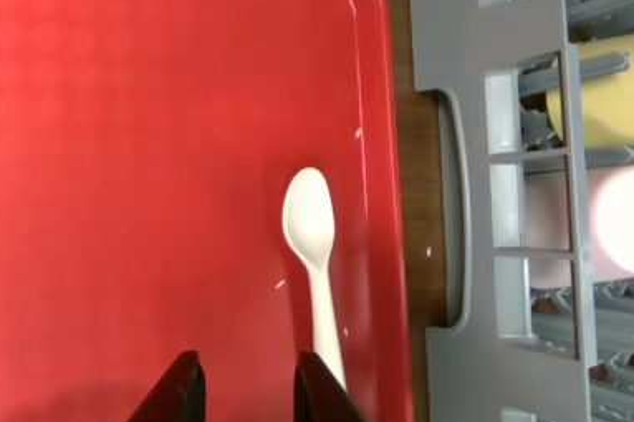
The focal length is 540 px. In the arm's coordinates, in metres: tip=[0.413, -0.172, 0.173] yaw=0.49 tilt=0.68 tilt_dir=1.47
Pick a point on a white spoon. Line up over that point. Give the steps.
White spoon: at (307, 204)
Spot straight below the gripper: (99, 288)
Offset right in the image: about 0.107 m
Offset up in the image: about 0.044 m
Image right, in the arm's axes = (cos(yaw), sin(yaw)) = (cos(0.49), sin(0.49)) = (0.882, 0.471)
Image up, in the arm's axes = (-sin(yaw), cos(yaw)) = (-0.471, 0.882)
Move = offset right * image right + offset up * image up = 0.107 * (0.882, 0.471) + 0.044 * (-0.471, 0.882) = (0.074, 0.089) m
New position = tip + move = (0.413, -0.172) + (0.074, 0.089) = (0.487, -0.083) m
Length of the move = sqrt(0.074^2 + 0.089^2) = 0.116 m
Already lined up (within 0.02 m)? 0.116 >= 0.02, so no
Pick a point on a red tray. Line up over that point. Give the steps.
Red tray: at (63, 65)
Spot straight below the gripper: (99, 288)
Offset right in the image: about -0.020 m
Offset up in the image: about 0.106 m
Image right, in the arm's axes = (cos(yaw), sin(yaw)) = (cos(0.49), sin(0.49)) = (0.882, 0.471)
Image up, in the arm's axes = (-sin(yaw), cos(yaw)) = (-0.471, 0.882)
Move = offset right * image right + offset up * image up = -0.020 * (0.882, 0.471) + 0.106 * (-0.471, 0.882) = (-0.068, 0.084) m
New position = tip + move = (0.413, -0.172) + (-0.068, 0.084) = (0.345, -0.088) m
Length of the move = sqrt((-0.068)^2 + 0.084^2) = 0.108 m
Already lined up (within 0.02 m)? 0.108 >= 0.02, so no
